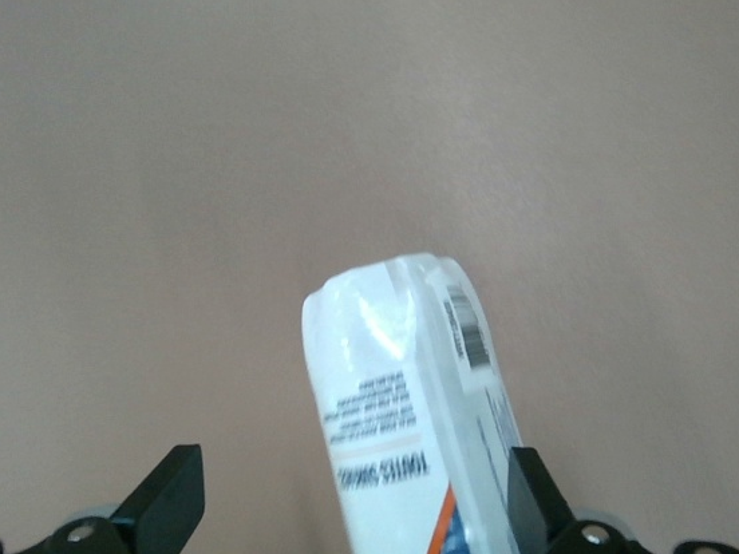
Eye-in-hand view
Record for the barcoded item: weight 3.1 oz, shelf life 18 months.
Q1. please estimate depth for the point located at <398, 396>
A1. 175 millimetres

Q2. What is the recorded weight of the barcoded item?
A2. 3.1 oz

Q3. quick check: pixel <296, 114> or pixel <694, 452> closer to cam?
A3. pixel <694, 452>

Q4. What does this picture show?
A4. A white plastic package with printed text and a barcode sits against a plain beige-brown surface, with two black gripper fingers at the bottom edge.

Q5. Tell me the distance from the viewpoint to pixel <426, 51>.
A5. 267 millimetres

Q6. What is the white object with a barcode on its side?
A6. A plastic-wrapped package

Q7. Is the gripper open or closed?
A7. The gripper is open.

